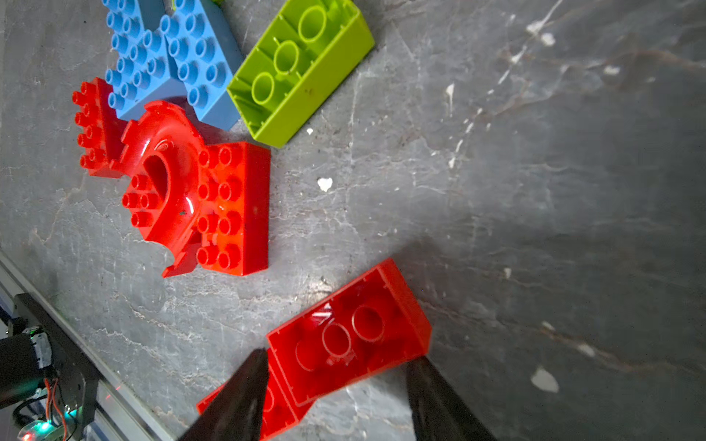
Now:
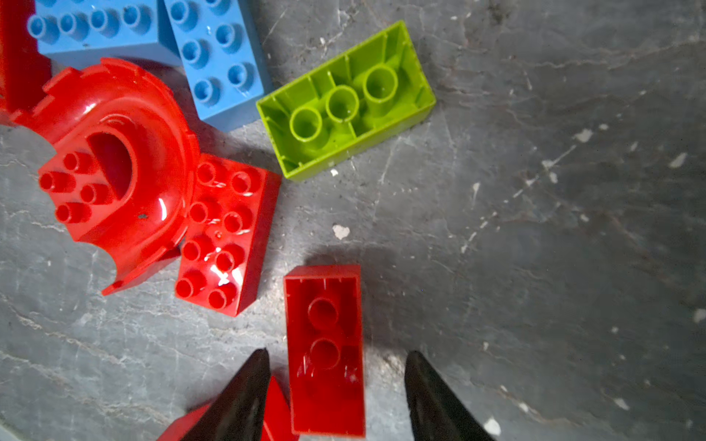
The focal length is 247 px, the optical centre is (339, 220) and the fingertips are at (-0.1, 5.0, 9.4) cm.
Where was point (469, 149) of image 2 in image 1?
[432, 54]
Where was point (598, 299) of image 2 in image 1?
[670, 173]
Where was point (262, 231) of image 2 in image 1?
[255, 198]
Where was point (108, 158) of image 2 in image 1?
[156, 174]
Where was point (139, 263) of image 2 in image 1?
[183, 249]
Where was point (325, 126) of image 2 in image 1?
[278, 83]
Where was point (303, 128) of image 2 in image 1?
[262, 93]
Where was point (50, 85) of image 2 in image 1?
[123, 136]
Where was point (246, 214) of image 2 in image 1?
[236, 183]
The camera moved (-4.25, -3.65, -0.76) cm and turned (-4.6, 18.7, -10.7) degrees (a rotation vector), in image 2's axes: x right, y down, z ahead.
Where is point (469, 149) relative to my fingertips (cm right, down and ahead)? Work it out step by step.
In image 1: (432, 54)
Lens distortion: small
Without the rotation = (432, 54) rotated by (4.6, -18.7, 10.7) degrees = (380, 52)
Shift in y = 52 - 149 = -97 px
Pixels from centre = 52 - 220 = -168 px
Depth = (focal length * move down - pixels from centre * move ahead) / shift = (247 * (-3.65) - (-168) * (-0.76)) / (-97) = (-901.55 - 127.68) / (-97) = -1029.23 / (-97) = 10.6 cm
Right of the camera: about 5.6 cm
Down from the camera: about -2.8 cm
From the fingertips = (right, down, depth) - fingertips = (5.6, -2.8, 10.6) - (-0.1, 5.0, 9.4) = (5.7, -7.8, 1.2) cm
If I closed now, would that point be between the fingertips? no
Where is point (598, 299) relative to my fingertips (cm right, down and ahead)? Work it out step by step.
In image 1: (670, 173)
Lens distortion: small
Without the rotation = (670, 173) rotated by (4.6, -18.7, 10.7) degrees = (514, 208)
Shift in y = 208 - 299 = -91 px
Pixels from centre = 208 - 220 = -12 px
Depth = (focal length * move down - pixels from centre * move ahead) / shift = (247 * (-3.65) - (-12) * (-0.76)) / (-91) = (-901.55 - 9.12) / (-91) = -910.67 / (-91) = 10.0 cm
Right of the camera: about 10.5 cm
Down from the camera: about 3.0 cm
From the fingertips = (right, down, depth) - fingertips = (10.5, 3.0, 10.0) - (-0.1, 5.0, 9.4) = (10.6, -2.0, 0.6) cm
If I closed now, would that point be between the fingertips? no
